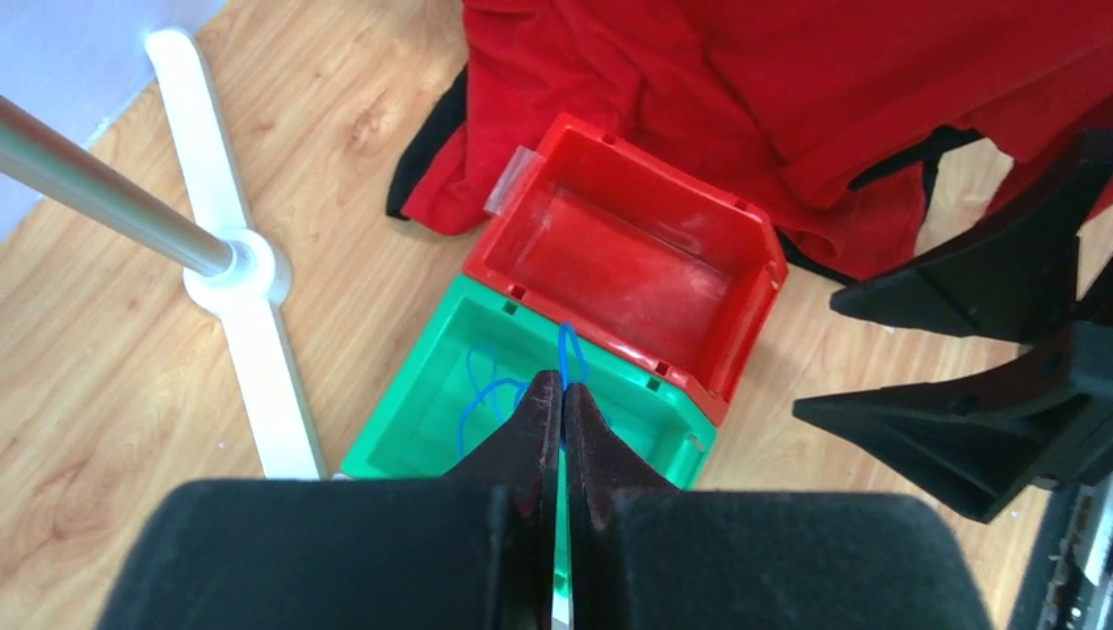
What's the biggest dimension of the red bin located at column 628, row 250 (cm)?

18.1

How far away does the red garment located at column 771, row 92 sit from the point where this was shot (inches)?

14.8

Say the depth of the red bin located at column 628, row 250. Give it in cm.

40.7

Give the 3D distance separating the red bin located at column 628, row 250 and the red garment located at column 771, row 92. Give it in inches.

5.5

